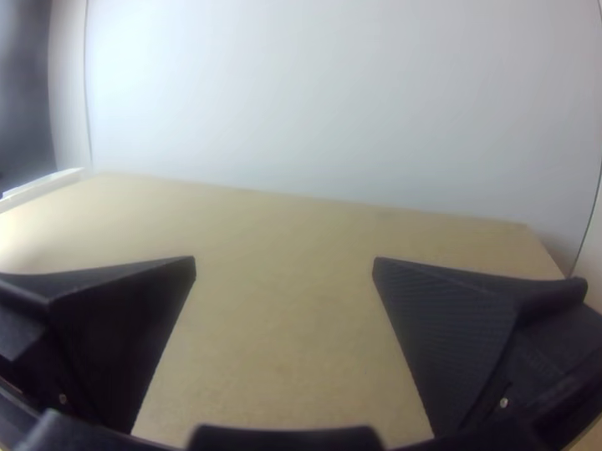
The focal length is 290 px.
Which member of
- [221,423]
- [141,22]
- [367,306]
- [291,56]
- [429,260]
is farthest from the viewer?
[141,22]

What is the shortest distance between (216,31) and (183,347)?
0.756 metres

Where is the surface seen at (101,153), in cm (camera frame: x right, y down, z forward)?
(-86.2, -29.0, 99.6)

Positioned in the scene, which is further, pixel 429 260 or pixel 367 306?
pixel 429 260

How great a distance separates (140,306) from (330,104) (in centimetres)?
63.4

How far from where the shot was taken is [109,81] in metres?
0.828

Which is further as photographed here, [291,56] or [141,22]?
[141,22]

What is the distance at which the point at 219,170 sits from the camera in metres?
0.799

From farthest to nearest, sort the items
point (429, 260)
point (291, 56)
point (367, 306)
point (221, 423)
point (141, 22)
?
point (141, 22)
point (291, 56)
point (429, 260)
point (367, 306)
point (221, 423)

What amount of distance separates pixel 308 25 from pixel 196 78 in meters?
0.357

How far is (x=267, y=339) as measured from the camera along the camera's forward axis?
0.845 feet

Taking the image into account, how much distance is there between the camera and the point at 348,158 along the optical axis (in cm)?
65.4

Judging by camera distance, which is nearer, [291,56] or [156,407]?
[156,407]

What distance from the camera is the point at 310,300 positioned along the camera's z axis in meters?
0.312

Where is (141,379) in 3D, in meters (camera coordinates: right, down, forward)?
(-0.045, 0.047, 0.066)

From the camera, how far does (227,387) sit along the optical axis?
0.668ft

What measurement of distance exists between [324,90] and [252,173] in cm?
29.5

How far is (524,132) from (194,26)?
0.912 metres

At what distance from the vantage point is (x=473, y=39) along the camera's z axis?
17.28 inches

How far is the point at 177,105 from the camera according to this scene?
762 millimetres

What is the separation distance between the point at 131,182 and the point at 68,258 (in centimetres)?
42.1

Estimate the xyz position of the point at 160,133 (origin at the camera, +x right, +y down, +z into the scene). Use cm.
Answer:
(-45.9, -29.4, 82.5)

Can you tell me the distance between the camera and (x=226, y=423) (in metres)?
0.172
